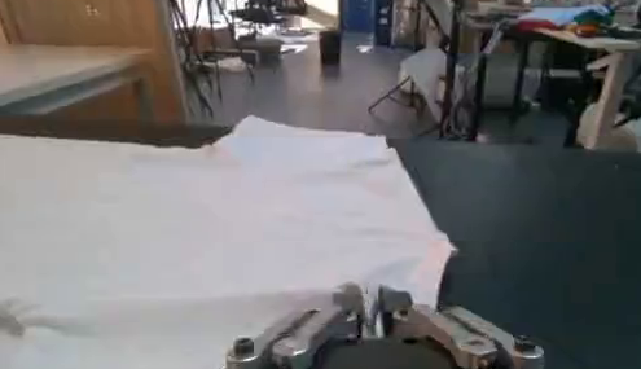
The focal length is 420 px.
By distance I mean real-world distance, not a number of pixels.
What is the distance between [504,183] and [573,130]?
2.043 meters

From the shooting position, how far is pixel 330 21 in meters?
6.456

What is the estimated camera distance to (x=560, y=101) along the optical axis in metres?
3.492

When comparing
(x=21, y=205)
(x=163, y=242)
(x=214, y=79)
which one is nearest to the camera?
(x=163, y=242)

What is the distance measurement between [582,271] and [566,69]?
3891mm

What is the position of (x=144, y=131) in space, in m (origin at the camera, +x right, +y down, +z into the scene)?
(-0.224, -0.067, 0.557)

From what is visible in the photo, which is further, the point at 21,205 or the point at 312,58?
the point at 312,58

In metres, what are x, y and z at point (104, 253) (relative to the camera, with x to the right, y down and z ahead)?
(-0.156, 0.050, 0.314)

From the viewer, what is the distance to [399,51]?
18.931 feet

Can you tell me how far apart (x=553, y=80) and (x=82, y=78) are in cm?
364.5

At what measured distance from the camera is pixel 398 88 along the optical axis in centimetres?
354.0

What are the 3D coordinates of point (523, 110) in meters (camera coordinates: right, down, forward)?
(1.642, -0.595, 3.302)

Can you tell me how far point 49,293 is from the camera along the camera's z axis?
0.899 ft

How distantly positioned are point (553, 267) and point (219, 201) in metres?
0.272

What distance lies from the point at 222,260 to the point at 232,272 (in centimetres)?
1.6

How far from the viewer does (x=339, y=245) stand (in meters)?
0.309

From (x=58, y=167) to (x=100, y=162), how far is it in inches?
1.57

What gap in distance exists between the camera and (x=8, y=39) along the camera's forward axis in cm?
138.5

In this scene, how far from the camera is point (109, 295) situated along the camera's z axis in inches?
10.60

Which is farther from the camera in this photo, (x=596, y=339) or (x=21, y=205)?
(x=21, y=205)

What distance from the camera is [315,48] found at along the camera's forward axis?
5916 mm

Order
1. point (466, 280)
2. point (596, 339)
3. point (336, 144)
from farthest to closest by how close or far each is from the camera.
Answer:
1. point (336, 144)
2. point (466, 280)
3. point (596, 339)

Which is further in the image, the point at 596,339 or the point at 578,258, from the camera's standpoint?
the point at 578,258
